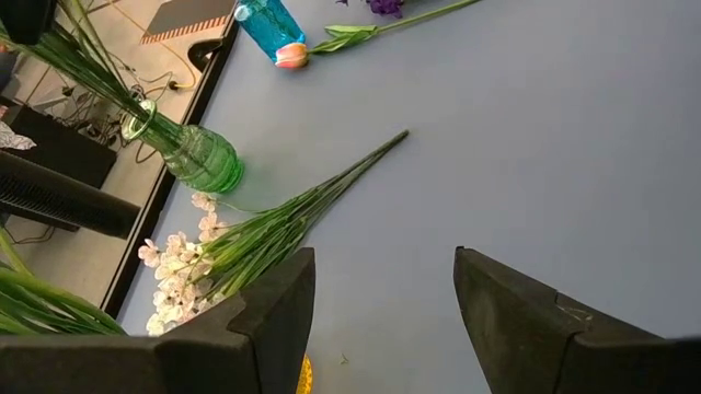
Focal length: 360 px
From the camera's view, to sweep the green vase away from the gripper, do you sweep to the right? No
Would cropping away the left half of this picture keep the green vase in view? No
